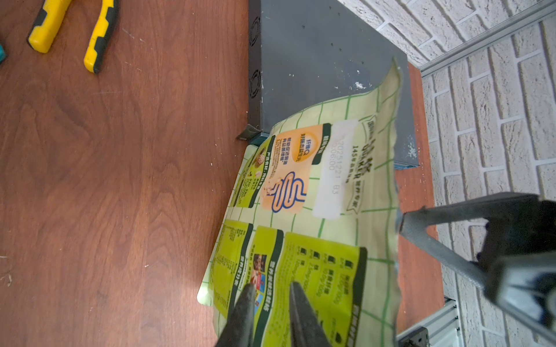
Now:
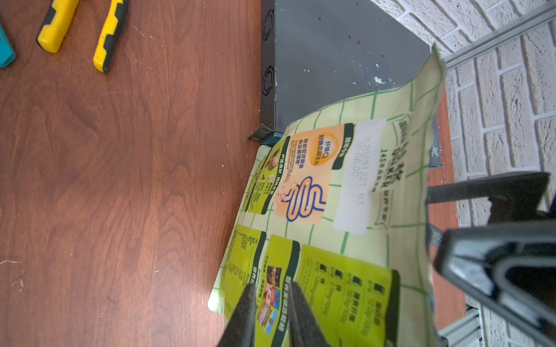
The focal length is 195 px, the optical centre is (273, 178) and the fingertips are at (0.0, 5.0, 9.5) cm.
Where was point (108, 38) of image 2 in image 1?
[99, 40]
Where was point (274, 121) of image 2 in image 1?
[260, 121]
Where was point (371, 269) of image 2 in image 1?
[343, 249]
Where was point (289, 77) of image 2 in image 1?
[275, 81]
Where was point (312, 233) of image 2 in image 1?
[294, 221]
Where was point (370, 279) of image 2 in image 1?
[342, 256]
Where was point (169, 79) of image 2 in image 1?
[158, 81]
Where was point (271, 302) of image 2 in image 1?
[257, 286]
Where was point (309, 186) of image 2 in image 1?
[292, 180]
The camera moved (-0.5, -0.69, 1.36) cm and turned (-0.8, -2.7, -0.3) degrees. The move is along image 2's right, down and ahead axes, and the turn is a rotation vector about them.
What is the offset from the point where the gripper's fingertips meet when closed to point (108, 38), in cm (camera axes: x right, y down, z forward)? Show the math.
In image 1: (99, 40)
Lens distortion: small
Without the rotation = (99, 40) rotated by (0.8, 2.7, 0.3) degrees = (114, 41)
Parallax in x = 114 - 108 = 6 px, too small to triangulate
Depth ≈ 19.7 cm
Right of the camera ≈ -16.7 cm
Down from the camera ≈ -13.3 cm
Offset = (right, down, depth) - fingertips = (-16.7, -13.3, 19.7) - (0.0, 5.0, 9.5) = (-16.7, -18.3, 10.2) cm
Between the fingers? no
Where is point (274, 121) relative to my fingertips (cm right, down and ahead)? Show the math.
In image 1: (260, 121)
Lens distortion: small
Without the rotation = (260, 121) rotated by (0.8, 2.7, 0.3) degrees = (269, 118)
Parallax in x = 269 - 274 = -5 px, too small to triangulate
Depth ≈ 24.4 cm
Right of the camera ≈ 0.0 cm
Down from the camera ≈ -6.8 cm
Offset = (right, down, depth) - fingertips = (0.0, -6.8, 24.4) - (0.0, 5.0, 9.5) = (0.0, -11.8, 14.9) cm
Between the fingers? no
